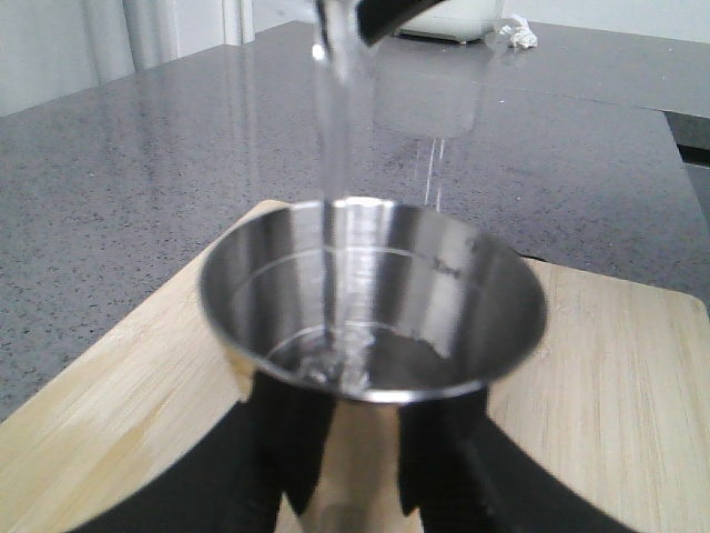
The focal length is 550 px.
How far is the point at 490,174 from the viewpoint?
489mm

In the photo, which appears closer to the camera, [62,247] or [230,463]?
[230,463]

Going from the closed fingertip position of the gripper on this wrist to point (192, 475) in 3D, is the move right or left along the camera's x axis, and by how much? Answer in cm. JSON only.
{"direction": "left", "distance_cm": 2.1}

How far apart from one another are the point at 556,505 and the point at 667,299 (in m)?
0.29

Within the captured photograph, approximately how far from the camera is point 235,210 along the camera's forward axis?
40.1 cm

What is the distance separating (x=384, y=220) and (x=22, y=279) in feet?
0.96

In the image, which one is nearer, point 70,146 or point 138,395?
point 138,395

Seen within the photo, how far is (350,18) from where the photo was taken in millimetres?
92

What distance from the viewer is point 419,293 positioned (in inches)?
3.84

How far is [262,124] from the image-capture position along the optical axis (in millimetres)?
558

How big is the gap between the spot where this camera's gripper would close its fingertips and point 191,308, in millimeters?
179

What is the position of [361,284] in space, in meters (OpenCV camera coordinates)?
(0.001, 0.007, 0.099)

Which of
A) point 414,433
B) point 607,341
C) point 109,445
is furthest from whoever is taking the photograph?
point 607,341

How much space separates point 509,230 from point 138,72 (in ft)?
1.68

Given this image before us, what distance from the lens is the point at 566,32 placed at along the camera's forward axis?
3.695 ft

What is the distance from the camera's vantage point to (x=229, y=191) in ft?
1.40

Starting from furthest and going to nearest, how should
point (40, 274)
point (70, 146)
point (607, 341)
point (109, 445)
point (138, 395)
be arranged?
point (70, 146) > point (40, 274) > point (607, 341) > point (138, 395) > point (109, 445)

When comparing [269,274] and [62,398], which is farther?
[62,398]

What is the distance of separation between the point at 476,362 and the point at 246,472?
0.131ft

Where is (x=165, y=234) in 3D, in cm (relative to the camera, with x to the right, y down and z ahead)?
(-12.7, -0.6, 36.6)

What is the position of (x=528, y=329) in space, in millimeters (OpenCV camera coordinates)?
(23, 11, 74)

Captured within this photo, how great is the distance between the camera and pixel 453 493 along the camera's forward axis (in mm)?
78

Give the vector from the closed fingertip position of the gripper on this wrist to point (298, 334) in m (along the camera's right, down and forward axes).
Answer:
(-0.010, -0.016, -0.015)

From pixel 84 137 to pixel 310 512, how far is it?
49.4cm

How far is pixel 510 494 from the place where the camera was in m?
0.07

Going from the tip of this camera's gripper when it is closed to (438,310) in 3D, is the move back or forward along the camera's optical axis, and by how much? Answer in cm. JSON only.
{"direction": "back", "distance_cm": 2.0}

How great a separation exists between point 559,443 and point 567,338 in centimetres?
6.8
